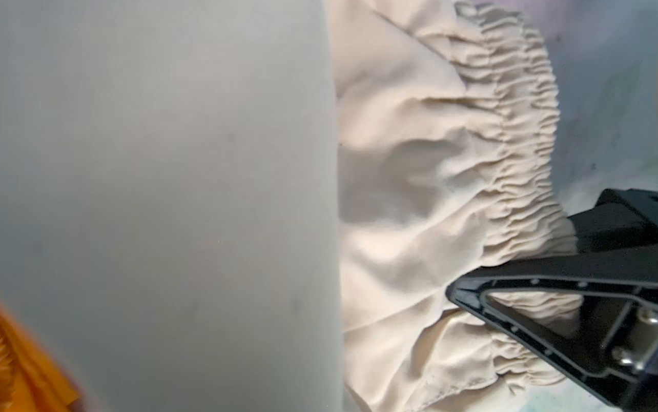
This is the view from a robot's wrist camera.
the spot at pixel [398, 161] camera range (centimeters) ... 14.9
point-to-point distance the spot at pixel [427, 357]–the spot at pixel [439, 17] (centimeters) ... 14.4
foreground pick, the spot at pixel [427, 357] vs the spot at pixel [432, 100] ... spot at pixel [432, 100]
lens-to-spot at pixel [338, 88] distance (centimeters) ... 14.0
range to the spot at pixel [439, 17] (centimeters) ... 14.6
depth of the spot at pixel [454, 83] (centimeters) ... 15.0
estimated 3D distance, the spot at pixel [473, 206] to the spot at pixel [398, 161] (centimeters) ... 4.0
